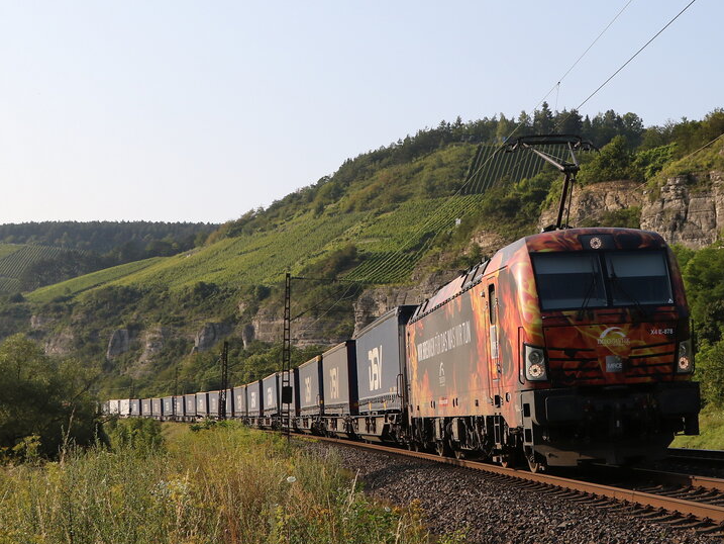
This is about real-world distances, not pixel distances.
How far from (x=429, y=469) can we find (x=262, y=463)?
17.8ft

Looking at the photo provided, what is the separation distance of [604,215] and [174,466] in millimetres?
55685

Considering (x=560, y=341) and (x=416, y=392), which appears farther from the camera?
(x=416, y=392)

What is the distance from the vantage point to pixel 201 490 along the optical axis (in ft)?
31.7

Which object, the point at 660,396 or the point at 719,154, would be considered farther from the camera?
the point at 719,154

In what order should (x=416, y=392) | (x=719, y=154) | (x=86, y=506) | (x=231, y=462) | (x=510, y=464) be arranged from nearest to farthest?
(x=86, y=506) → (x=231, y=462) → (x=510, y=464) → (x=416, y=392) → (x=719, y=154)

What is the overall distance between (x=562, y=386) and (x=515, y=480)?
94.5 inches

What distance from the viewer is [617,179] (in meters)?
66.7

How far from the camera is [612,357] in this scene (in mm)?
12942

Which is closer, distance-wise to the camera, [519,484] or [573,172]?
[519,484]

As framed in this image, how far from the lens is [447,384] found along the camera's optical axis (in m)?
18.2

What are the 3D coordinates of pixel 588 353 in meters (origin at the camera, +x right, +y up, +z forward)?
(3.09, -1.11, 12.96)

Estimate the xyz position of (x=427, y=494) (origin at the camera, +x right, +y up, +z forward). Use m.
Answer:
(0.95, -3.18, 13.78)

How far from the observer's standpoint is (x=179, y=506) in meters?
7.43

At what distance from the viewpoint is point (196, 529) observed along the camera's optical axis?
23.2 ft

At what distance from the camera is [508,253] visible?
46.5 ft

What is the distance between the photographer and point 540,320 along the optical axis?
12.9 meters

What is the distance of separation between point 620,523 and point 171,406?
7427cm

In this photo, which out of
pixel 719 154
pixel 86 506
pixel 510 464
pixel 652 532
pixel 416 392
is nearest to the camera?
pixel 86 506

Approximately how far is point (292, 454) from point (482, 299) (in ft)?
15.2

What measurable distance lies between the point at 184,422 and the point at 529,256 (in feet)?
186

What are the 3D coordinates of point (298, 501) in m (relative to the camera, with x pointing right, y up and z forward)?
(-0.58, -2.13, 9.05)

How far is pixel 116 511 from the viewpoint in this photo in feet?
24.9
